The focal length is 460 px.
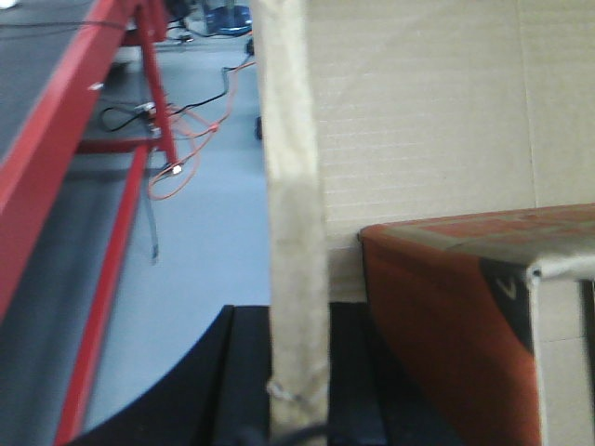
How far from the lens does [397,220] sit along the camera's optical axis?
0.242 meters

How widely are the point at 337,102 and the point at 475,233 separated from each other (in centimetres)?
13.1

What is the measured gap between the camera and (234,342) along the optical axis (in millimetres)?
93

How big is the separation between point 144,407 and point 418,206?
20.5cm

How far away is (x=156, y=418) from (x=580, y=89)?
29.9 centimetres

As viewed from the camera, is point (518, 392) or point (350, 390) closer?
point (350, 390)

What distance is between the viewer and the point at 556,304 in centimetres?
21.2

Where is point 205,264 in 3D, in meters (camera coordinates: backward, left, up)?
(-1.171, 0.207, -0.156)

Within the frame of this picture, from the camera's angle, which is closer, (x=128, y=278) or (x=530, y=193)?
(x=530, y=193)

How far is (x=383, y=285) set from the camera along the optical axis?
0.671ft

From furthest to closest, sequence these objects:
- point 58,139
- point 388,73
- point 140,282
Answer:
point 140,282 → point 58,139 → point 388,73

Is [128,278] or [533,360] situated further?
[128,278]

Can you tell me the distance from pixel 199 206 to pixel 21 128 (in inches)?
24.97

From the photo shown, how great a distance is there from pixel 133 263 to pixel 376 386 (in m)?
1.275

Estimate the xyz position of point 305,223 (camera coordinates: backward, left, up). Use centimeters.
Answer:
(-7.4, -0.3, -0.3)

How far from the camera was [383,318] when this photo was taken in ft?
0.711

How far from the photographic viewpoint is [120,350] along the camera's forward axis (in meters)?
1.118

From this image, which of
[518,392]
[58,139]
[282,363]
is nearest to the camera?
[282,363]

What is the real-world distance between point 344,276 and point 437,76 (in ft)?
0.387

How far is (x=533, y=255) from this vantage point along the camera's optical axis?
0.106 meters

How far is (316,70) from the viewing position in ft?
0.878

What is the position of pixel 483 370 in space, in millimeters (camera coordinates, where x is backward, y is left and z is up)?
(-119, -50, -43)

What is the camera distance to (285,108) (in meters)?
0.076
